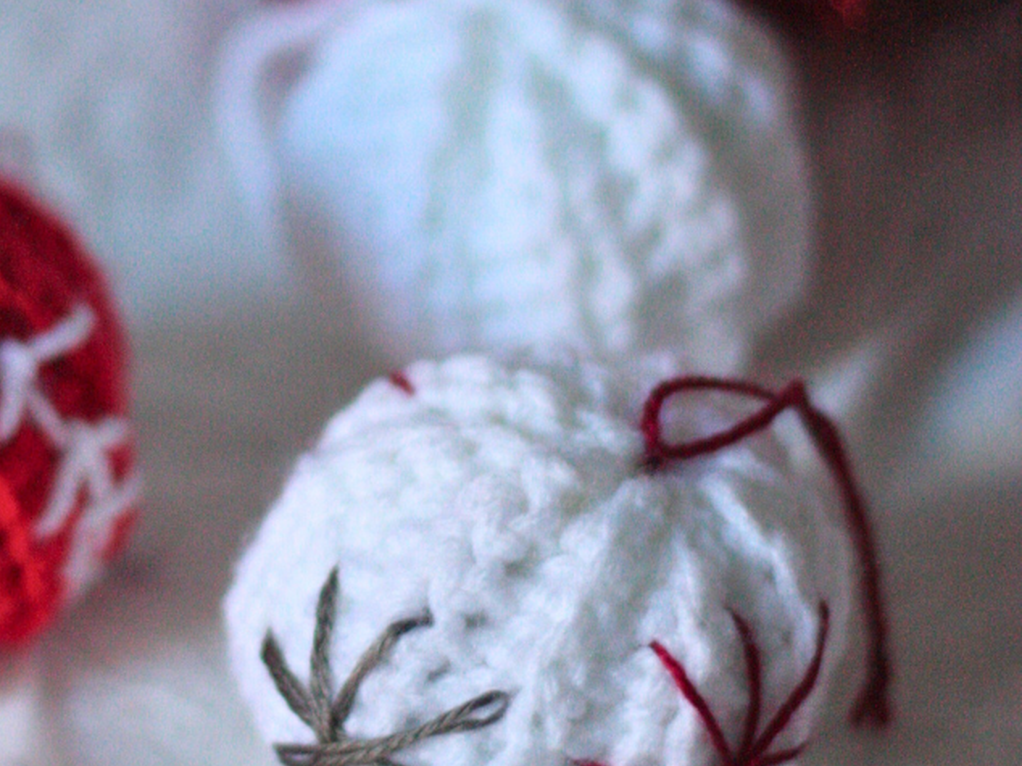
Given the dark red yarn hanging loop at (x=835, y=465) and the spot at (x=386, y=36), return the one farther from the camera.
spot at (x=386, y=36)
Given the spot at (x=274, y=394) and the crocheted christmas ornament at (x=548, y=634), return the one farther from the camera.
spot at (x=274, y=394)
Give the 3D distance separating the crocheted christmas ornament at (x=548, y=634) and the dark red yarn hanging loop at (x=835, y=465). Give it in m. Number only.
0.048
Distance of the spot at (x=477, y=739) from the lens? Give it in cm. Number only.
25.9
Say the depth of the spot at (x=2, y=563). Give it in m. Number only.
0.296
